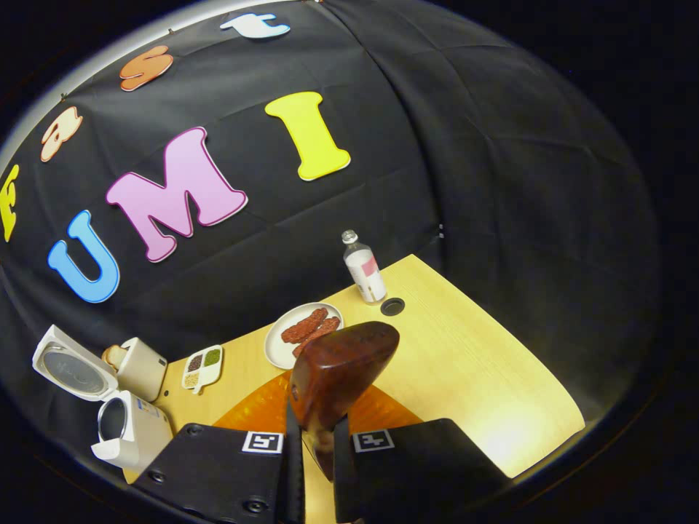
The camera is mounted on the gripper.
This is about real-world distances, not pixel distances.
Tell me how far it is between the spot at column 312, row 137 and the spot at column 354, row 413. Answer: 69.9 cm
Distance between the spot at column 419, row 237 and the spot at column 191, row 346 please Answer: 96.8 cm
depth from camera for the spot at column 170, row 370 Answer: 52.4 cm
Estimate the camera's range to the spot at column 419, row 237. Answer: 88.1 cm
